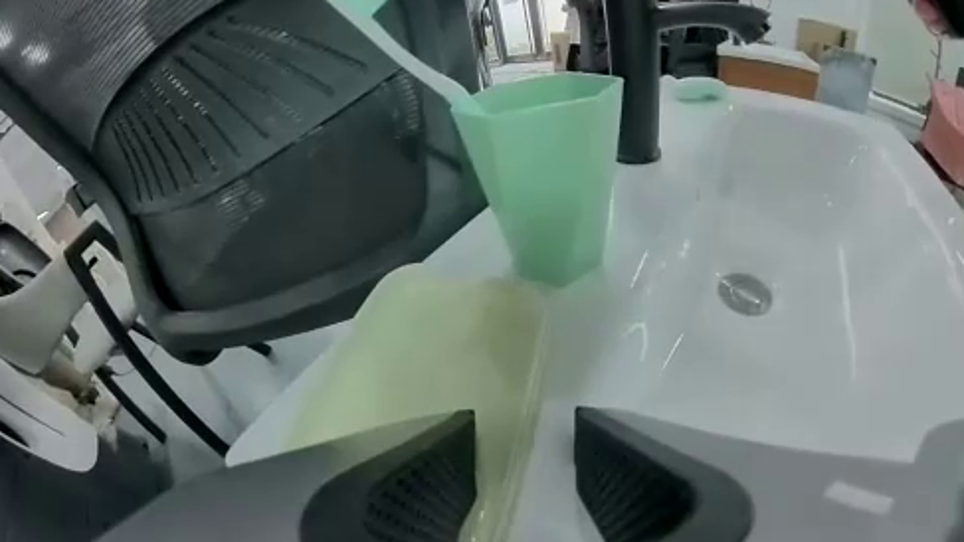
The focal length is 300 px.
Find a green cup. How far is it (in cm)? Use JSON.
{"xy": [541, 137], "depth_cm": 10.1}
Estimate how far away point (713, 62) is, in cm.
99.2
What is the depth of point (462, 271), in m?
0.167
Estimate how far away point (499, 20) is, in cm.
396.4
